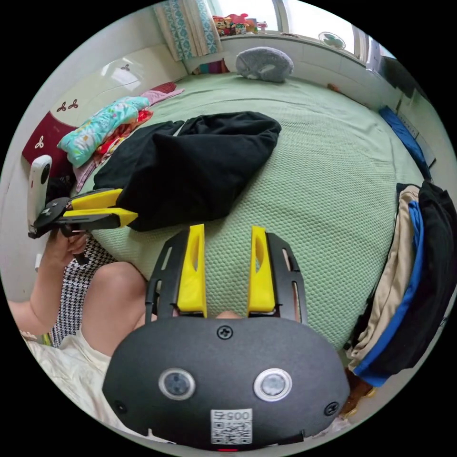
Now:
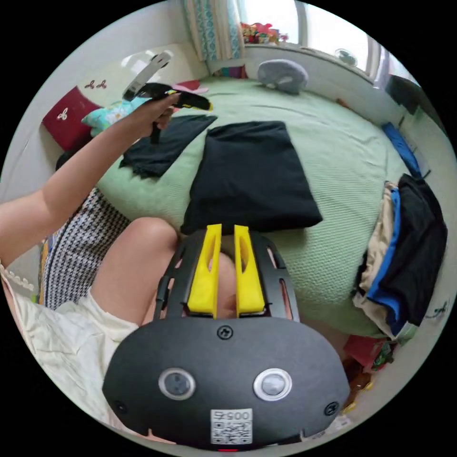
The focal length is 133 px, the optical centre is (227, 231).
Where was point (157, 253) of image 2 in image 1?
[125, 302]
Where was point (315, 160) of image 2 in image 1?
[308, 162]
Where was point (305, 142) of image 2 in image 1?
[294, 136]
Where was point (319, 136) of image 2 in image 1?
[312, 126]
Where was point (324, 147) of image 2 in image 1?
[321, 140]
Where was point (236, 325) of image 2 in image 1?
on the gripper
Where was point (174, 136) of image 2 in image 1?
[140, 153]
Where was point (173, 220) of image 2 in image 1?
[140, 260]
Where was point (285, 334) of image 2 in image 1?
on the gripper
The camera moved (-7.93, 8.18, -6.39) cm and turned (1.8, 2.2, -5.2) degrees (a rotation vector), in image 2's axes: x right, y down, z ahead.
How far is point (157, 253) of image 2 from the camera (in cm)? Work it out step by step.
Same point in image 1: (125, 302)
Lens distortion: too large to triangulate
Estimated depth ≈ 24.4 cm
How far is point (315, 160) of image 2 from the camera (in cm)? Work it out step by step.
Same point in image 1: (308, 162)
Lens distortion: too large to triangulate
Estimated depth ≈ 30.8 cm
